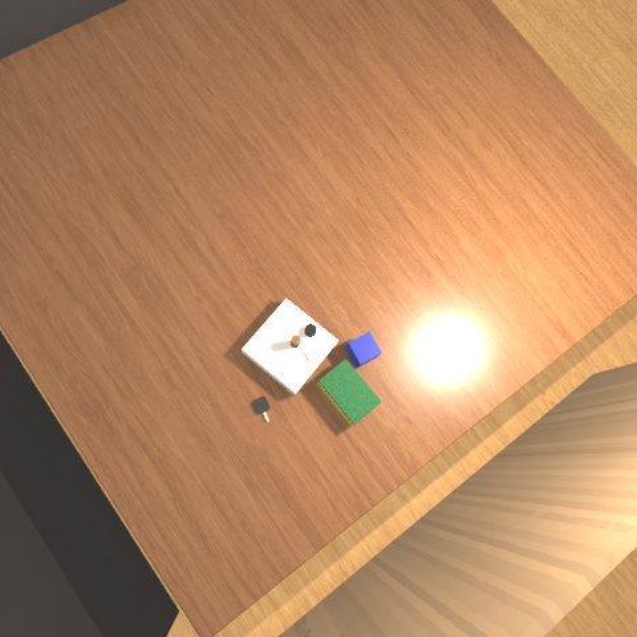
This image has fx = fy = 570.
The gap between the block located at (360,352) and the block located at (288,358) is 0.015 m.
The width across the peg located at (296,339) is 0.016 m.
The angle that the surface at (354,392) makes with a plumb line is 90 degrees.
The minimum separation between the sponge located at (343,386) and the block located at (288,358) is 0.016 m.
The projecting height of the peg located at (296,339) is 0.030 m.
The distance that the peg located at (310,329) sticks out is 0.011 m.
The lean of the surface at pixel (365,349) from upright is 90 degrees.
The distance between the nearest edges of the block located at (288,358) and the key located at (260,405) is 0.034 m.
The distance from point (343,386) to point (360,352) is 0.065 m.
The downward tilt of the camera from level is 74 degrees.
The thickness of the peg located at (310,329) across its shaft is 0.020 m.
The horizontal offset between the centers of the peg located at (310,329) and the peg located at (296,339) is 0.034 m.
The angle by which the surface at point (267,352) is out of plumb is 90 degrees.
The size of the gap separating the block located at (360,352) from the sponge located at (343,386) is 0.010 m.
